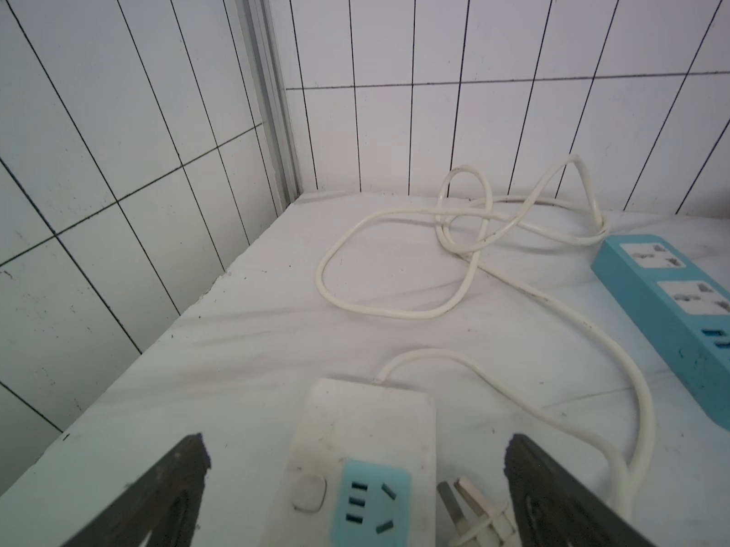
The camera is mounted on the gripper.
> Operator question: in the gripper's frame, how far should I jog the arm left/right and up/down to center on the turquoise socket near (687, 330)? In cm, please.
21.7 centimetres right, then 3.0 centimetres down.
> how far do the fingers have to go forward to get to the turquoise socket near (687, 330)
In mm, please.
About 98 millimetres.
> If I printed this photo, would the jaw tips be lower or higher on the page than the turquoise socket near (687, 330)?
Lower.
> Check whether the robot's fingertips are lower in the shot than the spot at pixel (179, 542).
No.
